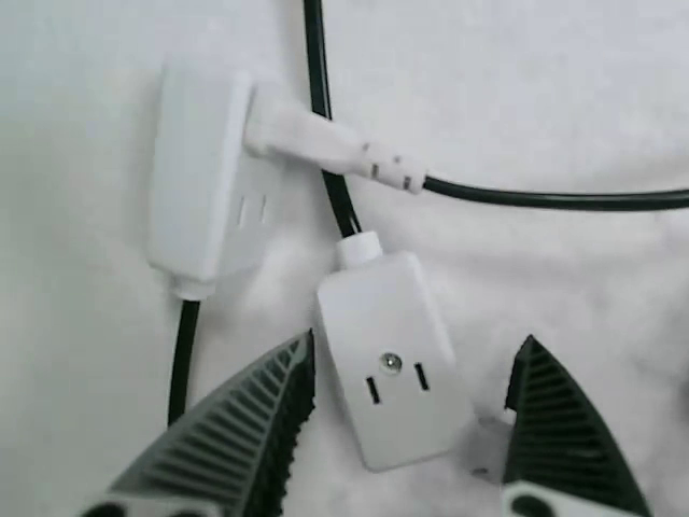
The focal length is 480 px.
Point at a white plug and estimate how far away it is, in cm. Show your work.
Pixel: (407, 403)
Opposite edges: (351, 237), (425, 457)
Size in the image = sqrt((425 - 351)**2 + (457 - 237)**2) = 232 px
Physical size ~ 5.7 cm
Distance = focal length * physical size / size in the image = 480 * 5.7 / 232 = 11.8 cm
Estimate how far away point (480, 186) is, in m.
0.128
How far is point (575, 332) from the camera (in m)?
0.130
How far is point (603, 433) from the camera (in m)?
0.087
